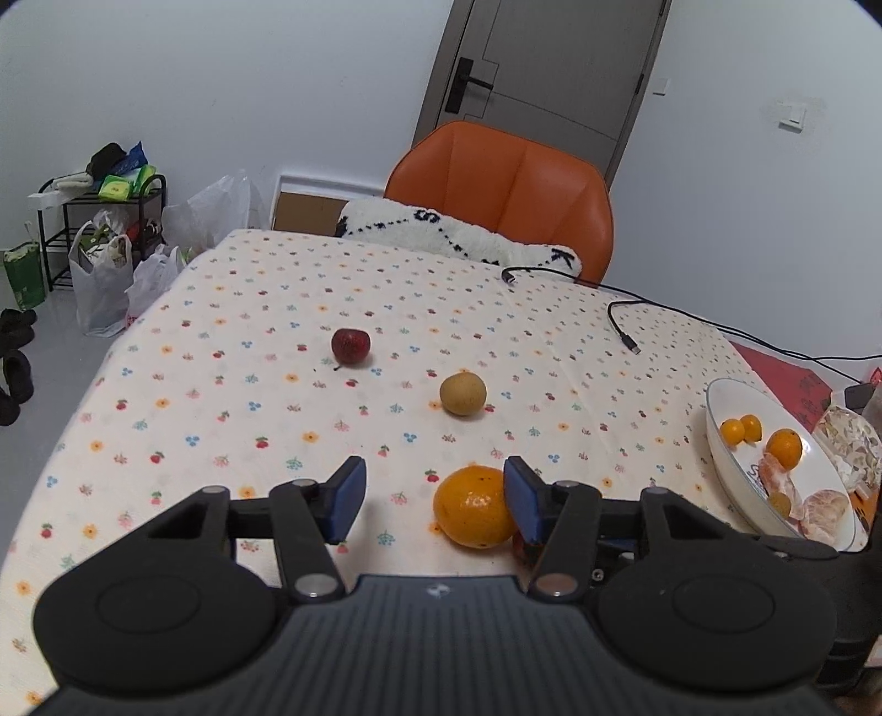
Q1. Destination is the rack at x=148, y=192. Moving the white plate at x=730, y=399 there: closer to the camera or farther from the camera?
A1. farther

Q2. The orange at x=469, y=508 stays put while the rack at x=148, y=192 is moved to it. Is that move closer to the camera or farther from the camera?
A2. closer

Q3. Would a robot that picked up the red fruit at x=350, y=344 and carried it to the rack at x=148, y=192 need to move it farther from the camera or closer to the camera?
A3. farther

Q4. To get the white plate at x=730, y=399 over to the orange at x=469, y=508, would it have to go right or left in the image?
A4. left

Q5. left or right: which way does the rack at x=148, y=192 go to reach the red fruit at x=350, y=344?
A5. right

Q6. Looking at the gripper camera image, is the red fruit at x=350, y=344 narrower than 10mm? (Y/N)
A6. N

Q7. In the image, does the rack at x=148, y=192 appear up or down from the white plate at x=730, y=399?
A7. up

